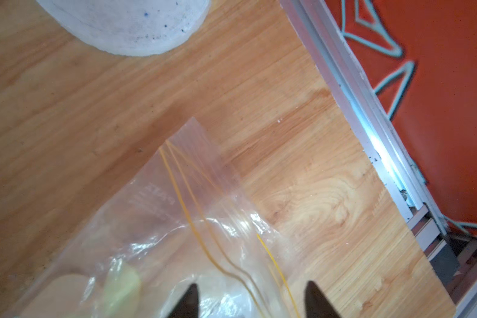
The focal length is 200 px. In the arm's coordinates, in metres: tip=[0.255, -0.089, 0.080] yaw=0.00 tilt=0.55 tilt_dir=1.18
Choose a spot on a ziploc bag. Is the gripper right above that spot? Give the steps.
Ziploc bag: at (179, 230)
Spot straight below the gripper: (235, 250)
Offset right in the picture ≈ -0.041 m
Offset up in the picture ≈ 0.016 m
Picture right, in the arm's axes = (cos(yaw), sin(yaw)) = (cos(0.00), sin(0.00)) = (1.000, 0.000)
Picture up, in the arm's axes = (-sin(yaw), cos(yaw)) = (0.000, 1.000)
Move = offset right × picture right + offset up × picture up = -0.041 × (1.000, 0.000) + 0.016 × (0.000, 1.000) = (-0.041, 0.016) m
Target = tip + move = (0.255, -0.089) + (-0.041, 0.016) = (0.214, -0.073) m
Distance to move = √((-0.041)² + 0.016²) = 0.044 m
Lined up (within 0.02 m)? 0.044 ≥ 0.02, so no
